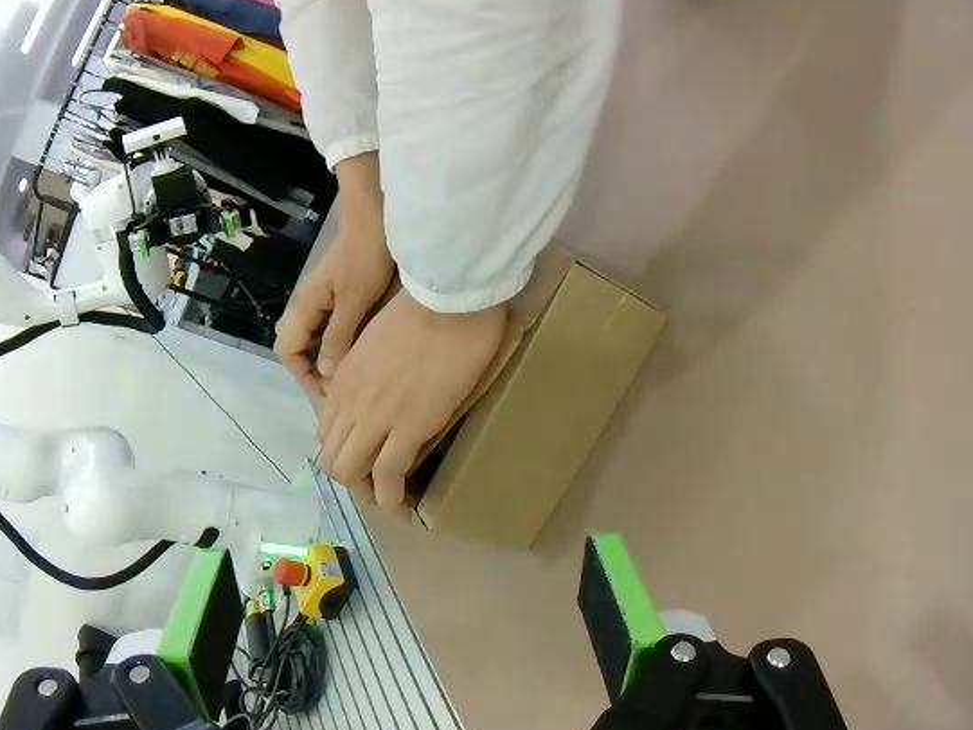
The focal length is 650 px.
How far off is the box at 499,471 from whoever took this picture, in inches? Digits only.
15.1

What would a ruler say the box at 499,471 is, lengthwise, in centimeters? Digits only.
17.8

